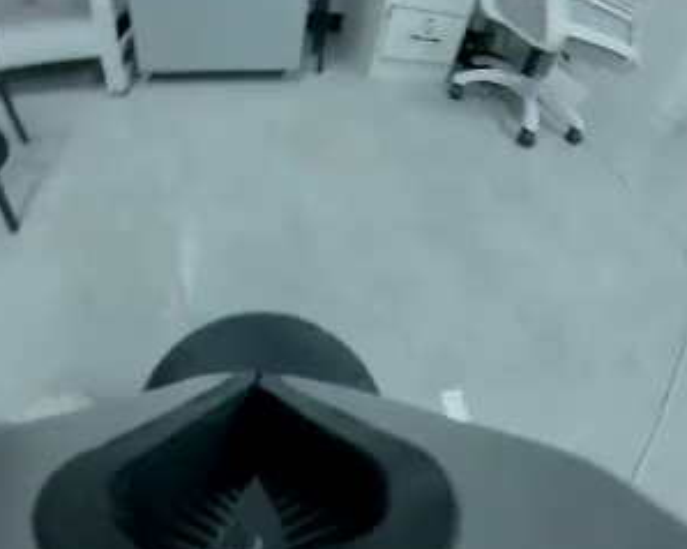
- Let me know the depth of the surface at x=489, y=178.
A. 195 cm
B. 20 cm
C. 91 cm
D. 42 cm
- C. 91 cm
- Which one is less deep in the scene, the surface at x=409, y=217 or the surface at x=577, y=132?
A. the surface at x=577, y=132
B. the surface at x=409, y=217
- B. the surface at x=409, y=217
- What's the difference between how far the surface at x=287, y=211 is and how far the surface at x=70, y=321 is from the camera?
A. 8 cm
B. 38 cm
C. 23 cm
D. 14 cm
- C. 23 cm
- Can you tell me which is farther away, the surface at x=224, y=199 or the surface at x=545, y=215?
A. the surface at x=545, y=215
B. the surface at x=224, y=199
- A. the surface at x=545, y=215
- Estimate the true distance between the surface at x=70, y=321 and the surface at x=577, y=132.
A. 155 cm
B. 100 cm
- A. 155 cm
